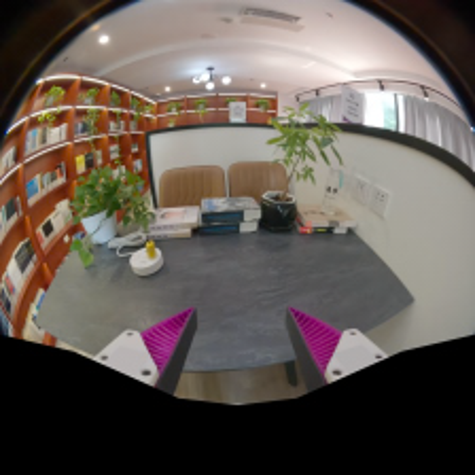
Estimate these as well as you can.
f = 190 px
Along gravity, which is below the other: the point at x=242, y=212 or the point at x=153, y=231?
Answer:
point at x=153, y=231
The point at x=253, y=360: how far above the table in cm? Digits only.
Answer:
0.0
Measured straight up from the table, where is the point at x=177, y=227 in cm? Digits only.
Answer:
3.3
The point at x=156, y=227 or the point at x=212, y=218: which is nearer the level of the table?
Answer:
point at x=156, y=227
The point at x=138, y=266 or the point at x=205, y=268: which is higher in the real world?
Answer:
point at x=138, y=266
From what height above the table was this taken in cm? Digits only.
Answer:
33.7
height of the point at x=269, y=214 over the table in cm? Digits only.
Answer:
6.3
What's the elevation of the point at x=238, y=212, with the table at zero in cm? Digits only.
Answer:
7.4
